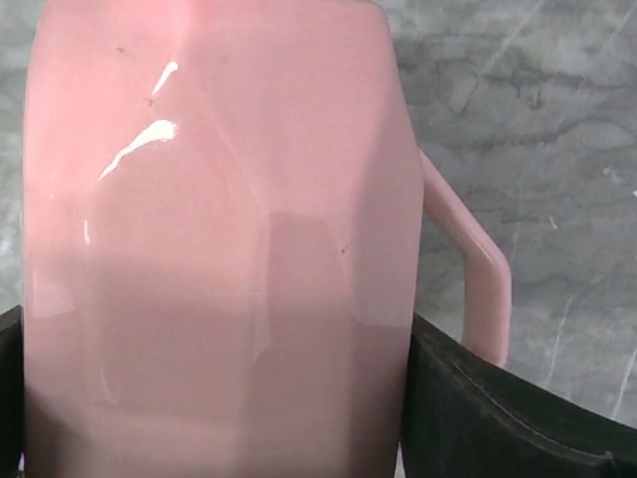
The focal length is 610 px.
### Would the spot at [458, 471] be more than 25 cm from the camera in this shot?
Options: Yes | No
No

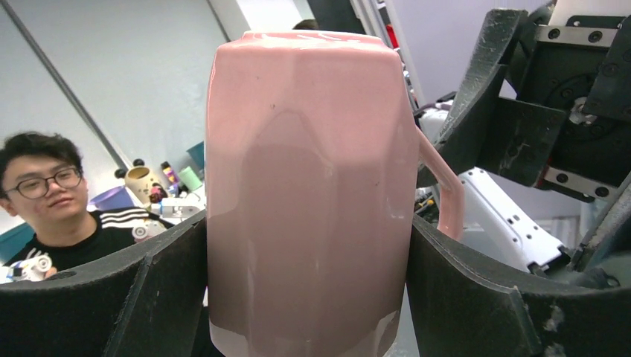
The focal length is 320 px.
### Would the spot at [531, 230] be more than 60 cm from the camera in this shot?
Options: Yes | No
No

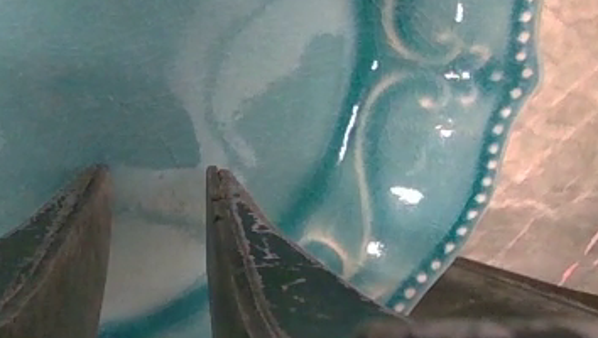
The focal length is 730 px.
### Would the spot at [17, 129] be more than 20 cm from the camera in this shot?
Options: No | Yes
No

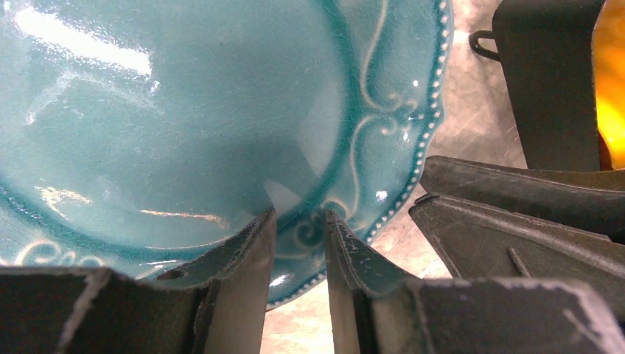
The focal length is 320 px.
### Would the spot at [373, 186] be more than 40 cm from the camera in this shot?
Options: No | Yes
No

